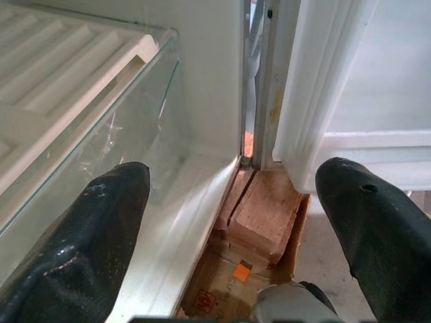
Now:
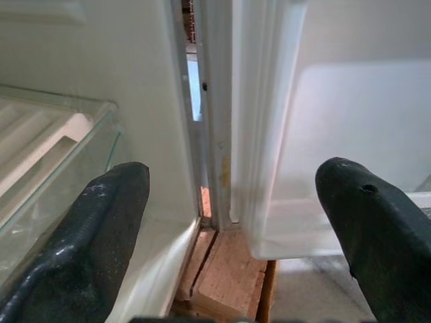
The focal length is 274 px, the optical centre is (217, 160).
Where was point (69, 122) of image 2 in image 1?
[140, 41]
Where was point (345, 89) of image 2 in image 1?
[418, 22]
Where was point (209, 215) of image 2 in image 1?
[250, 155]
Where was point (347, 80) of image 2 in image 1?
[424, 11]
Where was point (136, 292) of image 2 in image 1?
[182, 214]
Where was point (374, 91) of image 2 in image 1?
out of view
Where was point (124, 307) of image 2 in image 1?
[173, 225]
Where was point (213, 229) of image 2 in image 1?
[252, 168]
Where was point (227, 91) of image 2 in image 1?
[293, 19]
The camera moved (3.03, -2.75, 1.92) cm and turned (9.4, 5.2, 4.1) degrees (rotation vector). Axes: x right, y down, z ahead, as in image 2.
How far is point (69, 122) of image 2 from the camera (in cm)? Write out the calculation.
Match in image 1: (140, 41)
Lens distortion: small
Without the rotation = (140, 41) rotated by (-9.4, -5.2, -4.1) degrees = (111, 95)
Disparity in x = 111 − 69 = 42 px
Pixels from centre = 111 − 217 = -106 px
Depth = (focal length × move right − pixels from centre × move ahead) ÷ disparity = (274 × 3.03 − (-106) × 1.92) ÷ 42 = (830.22 − (-203.52)) ÷ 42 = 1033.74 ÷ 42 = 24.6 cm
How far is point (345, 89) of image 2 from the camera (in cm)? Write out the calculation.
Match in image 1: (418, 22)
Lens distortion: small
Without the rotation = (418, 22) rotated by (-9.4, -5.2, -4.1) degrees = (363, 69)
Disparity in y = 69 − 89 = -20 px
Pixels from centre = 69 − 160 = -91 px
Depth = (focal length × move down − pixels from centre × move ahead) ÷ disparity = (274 × (-2.75) − (-91) × 1.92) ÷ (-20) = (-753.5 − (-174.72)) ÷ (-20) = -578.78 ÷ (-20) = 28.9 cm
